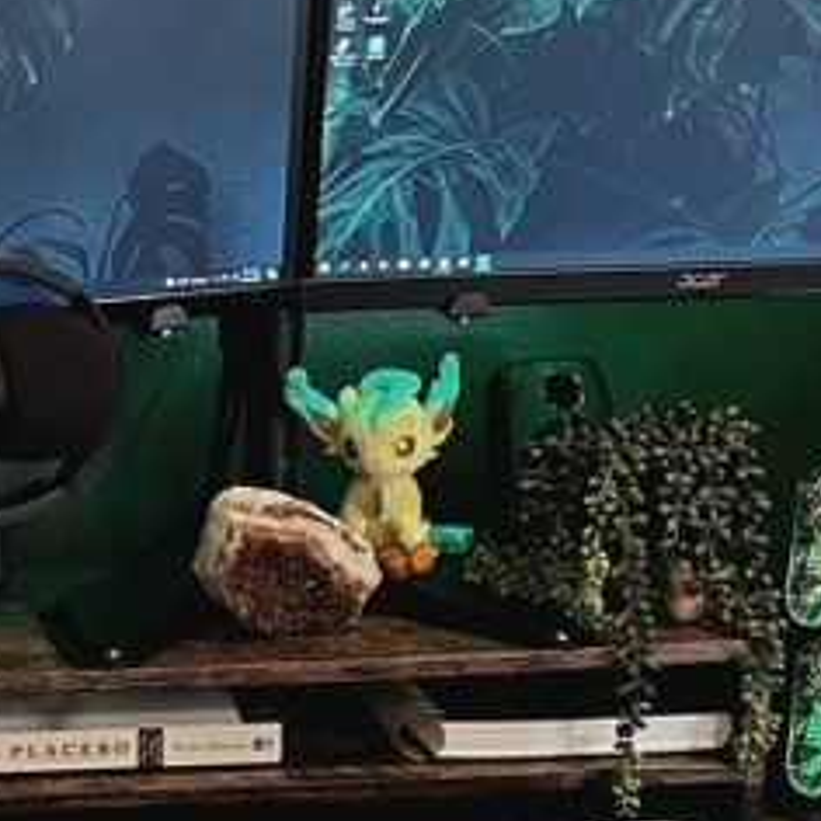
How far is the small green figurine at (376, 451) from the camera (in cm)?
247.5
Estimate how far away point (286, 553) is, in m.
2.322
